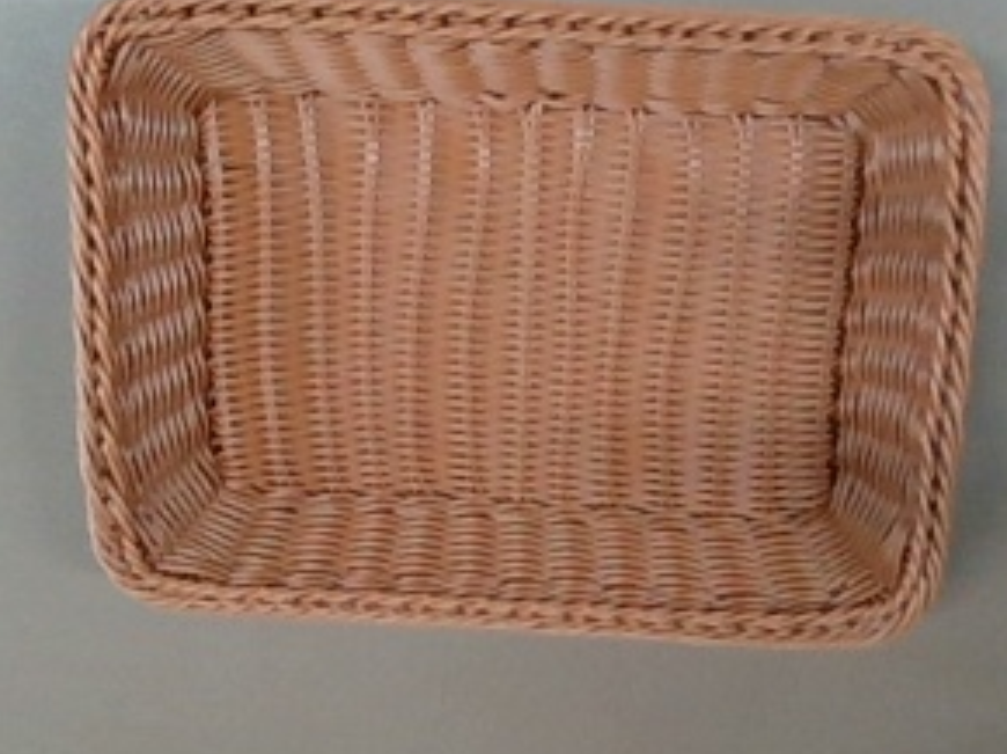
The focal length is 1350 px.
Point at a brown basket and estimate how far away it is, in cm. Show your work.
Position in the image: (494, 310)
Edge pixels: (78, 289), (965, 341)
Apparent size = √((965 - 78)² + (341 - 289)²) = 889 px
Actual size ≈ 34.3 cm
Distance from the camera = focal length · actual size / apparent size = 1350 · 34.3 / 889 = 52.1 cm
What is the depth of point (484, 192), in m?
0.57
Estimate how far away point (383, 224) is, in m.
0.57
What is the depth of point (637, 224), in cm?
56.8
